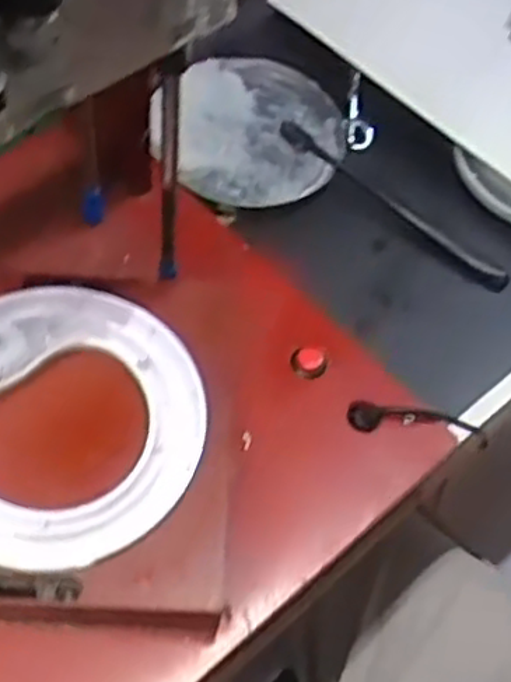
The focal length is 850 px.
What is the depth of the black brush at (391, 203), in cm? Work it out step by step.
Edges: (280, 127), (505, 287)
Actual span across the line of sight ≈ 17.5 cm
Span in the image = √((505 - 280)² + (287 - 127)²) = 276 px
Distance from the camera = focal length · actual span / span in the image = 850 · 17.5 / 276 = 53.9 cm
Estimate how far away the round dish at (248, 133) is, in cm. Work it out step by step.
Edges: (178, 135), (343, 135)
Actual span across the line of sight ≈ 11.1 cm
Span in the image = 343 - 178 = 165 px
Distance from the camera = focal length · actual span / span in the image = 850 · 11.1 / 165 = 57.2 cm
